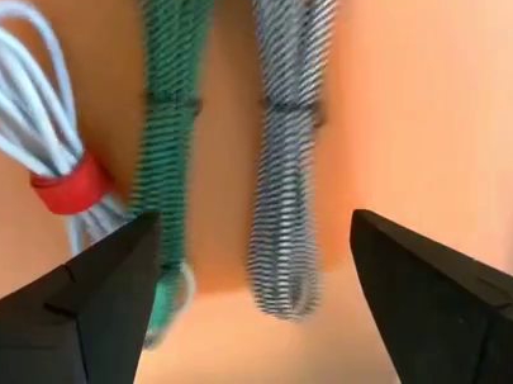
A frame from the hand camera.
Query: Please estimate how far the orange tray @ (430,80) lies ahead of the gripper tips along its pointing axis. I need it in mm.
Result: 37 mm
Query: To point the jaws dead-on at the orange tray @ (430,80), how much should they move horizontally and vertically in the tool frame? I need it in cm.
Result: Right 5.7 cm / up 3.2 cm
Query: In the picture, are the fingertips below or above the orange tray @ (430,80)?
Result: Below
